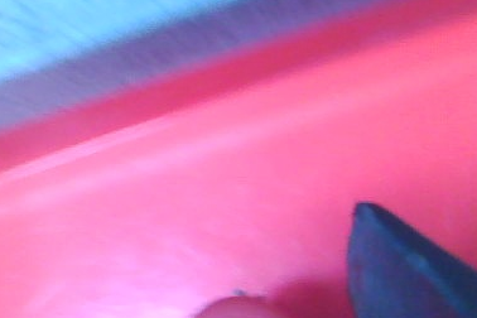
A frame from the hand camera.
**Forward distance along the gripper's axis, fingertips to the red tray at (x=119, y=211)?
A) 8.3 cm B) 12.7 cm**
B

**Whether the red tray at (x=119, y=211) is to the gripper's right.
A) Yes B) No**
B

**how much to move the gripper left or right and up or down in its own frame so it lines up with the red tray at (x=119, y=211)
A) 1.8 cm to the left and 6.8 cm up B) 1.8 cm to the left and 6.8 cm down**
B

